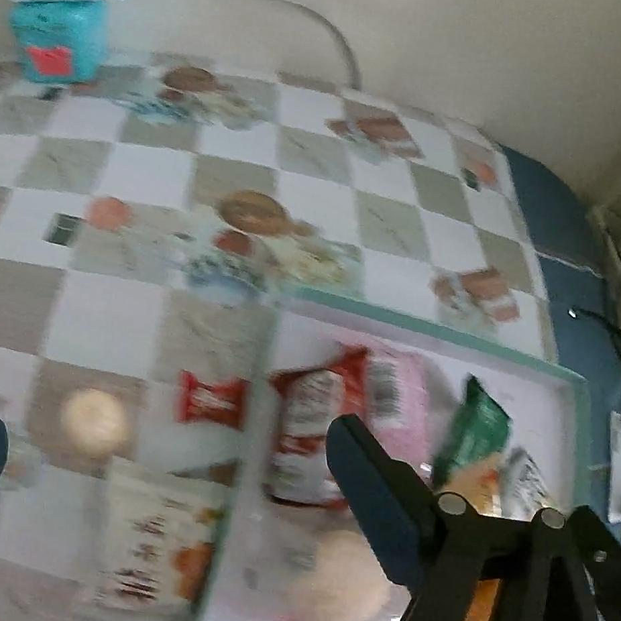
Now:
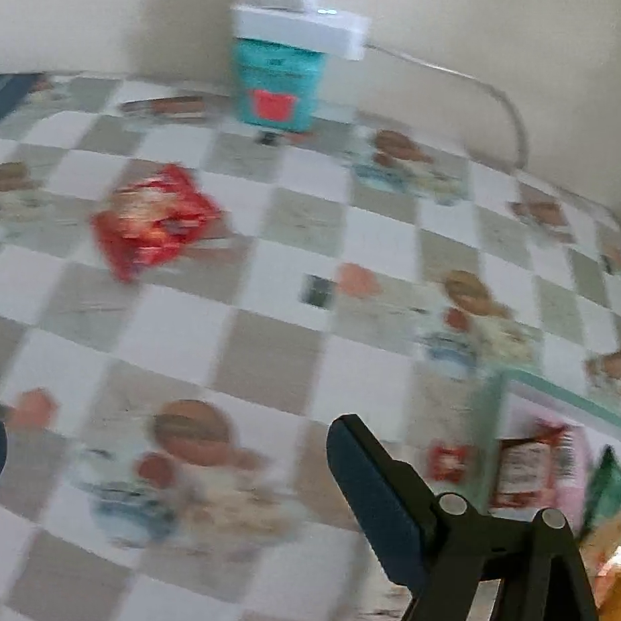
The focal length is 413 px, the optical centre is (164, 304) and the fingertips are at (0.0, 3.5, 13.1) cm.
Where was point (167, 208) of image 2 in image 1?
out of view
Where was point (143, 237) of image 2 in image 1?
out of view
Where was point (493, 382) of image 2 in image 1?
[278, 306]
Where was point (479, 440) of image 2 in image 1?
[254, 373]
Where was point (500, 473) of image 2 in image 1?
[285, 411]
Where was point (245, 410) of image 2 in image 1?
out of view
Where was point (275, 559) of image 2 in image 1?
[14, 504]
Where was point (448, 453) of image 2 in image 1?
[207, 388]
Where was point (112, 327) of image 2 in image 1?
out of view
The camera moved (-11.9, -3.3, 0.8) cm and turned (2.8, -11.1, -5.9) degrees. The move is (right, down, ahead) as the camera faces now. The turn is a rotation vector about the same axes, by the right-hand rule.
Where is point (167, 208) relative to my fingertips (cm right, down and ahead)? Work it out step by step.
Match in image 1: out of view, so can't triangulate
Depth by eye ~ 28.4 cm
Right of the camera = (x - centre x) * depth / focal length = (167 - 164) * 28.4 / 413 = 0.2 cm
Down from the camera = (y - centre y) * depth / focal length = (208 - 304) * 28.4 / 413 = -6.6 cm
From the fingertips = (right, down, depth) - fingertips = (0.2, -6.6, 28.4) - (0.0, 3.5, 13.1) = (0.2, -10.1, 15.3) cm
Between the fingers? no
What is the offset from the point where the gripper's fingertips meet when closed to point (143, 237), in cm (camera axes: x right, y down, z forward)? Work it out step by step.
Match in image 1: out of view, so can't triangulate
Depth by eye ~ 29.2 cm
Right of the camera = (x - centre x) * depth / focal length = (143 - 164) * 29.2 / 413 = -1.5 cm
Down from the camera = (y - centre y) * depth / focal length = (237 - 304) * 29.2 / 413 = -4.7 cm
From the fingertips = (right, down, depth) - fingertips = (-1.5, -4.7, 29.2) - (0.0, 3.5, 13.1) = (-1.5, -8.2, 16.1) cm
Between the fingers? no
